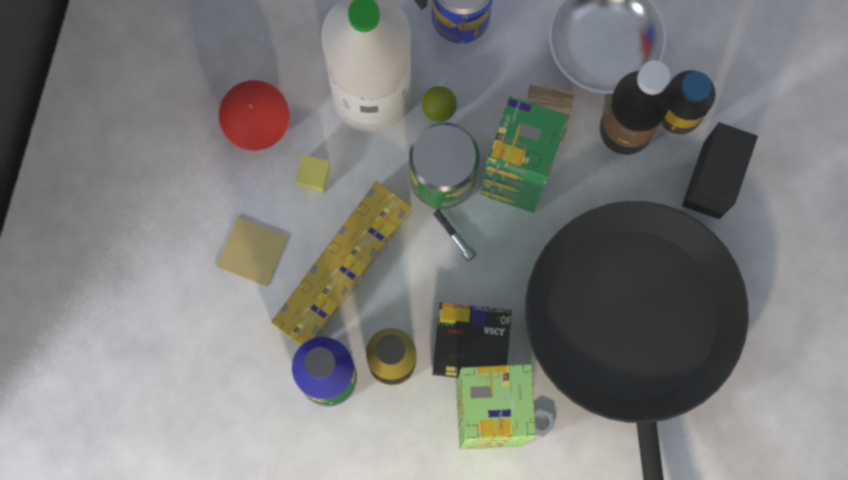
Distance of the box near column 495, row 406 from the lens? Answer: 1.65 m
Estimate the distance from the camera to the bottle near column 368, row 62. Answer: 1.67 m
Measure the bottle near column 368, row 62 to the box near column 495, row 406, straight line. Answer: 0.35 m
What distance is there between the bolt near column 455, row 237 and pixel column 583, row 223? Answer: 0.14 m
